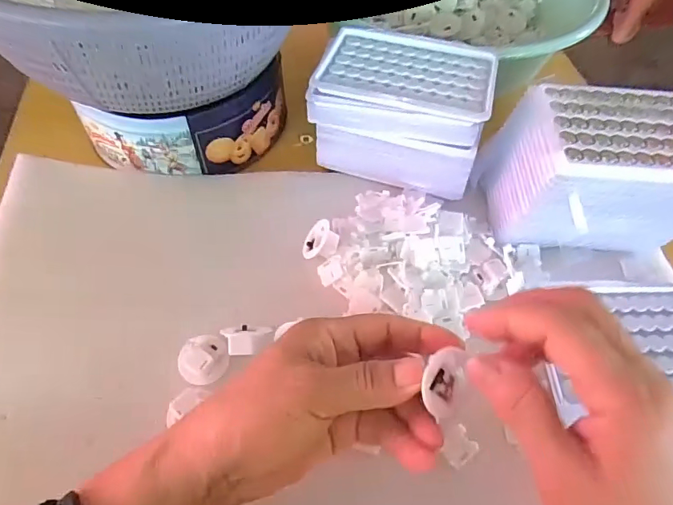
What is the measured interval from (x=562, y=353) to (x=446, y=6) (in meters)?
0.433

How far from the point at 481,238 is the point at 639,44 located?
2.022 metres

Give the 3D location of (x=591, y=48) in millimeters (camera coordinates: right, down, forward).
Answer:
(1048, -837, 1937)

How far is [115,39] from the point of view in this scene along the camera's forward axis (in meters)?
0.287

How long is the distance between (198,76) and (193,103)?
0.067ft

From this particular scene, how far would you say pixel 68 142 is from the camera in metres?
0.455

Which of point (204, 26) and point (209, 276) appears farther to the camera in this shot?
point (209, 276)

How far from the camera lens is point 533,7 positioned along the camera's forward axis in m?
0.532

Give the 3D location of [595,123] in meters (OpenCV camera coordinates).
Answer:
(0.176, -0.088, 0.320)

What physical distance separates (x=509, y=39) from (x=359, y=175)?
257 mm

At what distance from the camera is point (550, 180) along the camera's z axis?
1.027 ft

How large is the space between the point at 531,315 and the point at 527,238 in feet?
0.545

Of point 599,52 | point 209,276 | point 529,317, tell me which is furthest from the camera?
point 599,52

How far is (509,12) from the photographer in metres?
0.528

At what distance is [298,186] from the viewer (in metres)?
0.410

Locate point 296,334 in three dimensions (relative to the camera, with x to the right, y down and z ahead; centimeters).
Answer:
(-2.0, 4.1, 23.6)

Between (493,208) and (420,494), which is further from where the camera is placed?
(493,208)

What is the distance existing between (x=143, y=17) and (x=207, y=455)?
0.865ft

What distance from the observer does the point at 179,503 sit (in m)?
0.209

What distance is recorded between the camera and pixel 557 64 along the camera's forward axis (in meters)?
1.940

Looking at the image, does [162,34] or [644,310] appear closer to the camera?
[162,34]

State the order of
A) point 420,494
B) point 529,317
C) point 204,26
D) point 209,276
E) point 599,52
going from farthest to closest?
point 599,52 → point 209,276 → point 204,26 → point 420,494 → point 529,317

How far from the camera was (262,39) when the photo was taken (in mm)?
360
